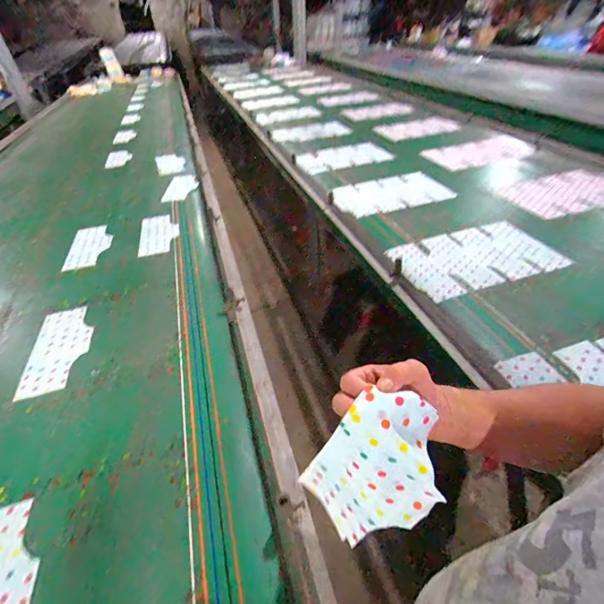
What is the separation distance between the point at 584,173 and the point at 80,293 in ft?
6.60

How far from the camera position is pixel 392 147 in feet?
6.69

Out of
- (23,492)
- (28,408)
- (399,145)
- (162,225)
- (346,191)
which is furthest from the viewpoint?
(399,145)

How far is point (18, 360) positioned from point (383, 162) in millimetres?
1887

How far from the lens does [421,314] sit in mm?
920

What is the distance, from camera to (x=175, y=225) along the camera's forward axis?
137.6 cm

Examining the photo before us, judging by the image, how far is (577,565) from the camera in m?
0.24

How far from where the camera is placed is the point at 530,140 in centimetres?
190.3

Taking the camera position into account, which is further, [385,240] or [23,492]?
[385,240]

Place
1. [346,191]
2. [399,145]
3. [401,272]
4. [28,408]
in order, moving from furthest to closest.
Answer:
[399,145], [346,191], [401,272], [28,408]

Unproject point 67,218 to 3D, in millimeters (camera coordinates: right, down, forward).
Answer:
(-1046, -374, 1511)

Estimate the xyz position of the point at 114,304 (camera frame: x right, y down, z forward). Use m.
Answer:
(-0.557, 0.007, 1.002)

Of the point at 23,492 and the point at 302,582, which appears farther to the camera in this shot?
the point at 23,492

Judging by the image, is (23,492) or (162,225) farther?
(162,225)

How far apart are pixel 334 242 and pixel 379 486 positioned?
33.87 inches

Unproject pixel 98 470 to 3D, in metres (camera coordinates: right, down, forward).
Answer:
(-0.375, 0.311, 0.624)

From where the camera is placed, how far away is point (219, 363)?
2.632 ft

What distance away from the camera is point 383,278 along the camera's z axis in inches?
40.97

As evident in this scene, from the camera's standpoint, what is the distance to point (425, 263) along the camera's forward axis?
42.36 inches

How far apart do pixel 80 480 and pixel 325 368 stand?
65.2 cm

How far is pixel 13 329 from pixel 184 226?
648mm

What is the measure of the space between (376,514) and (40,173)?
2.46m

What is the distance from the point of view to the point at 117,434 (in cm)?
67.7
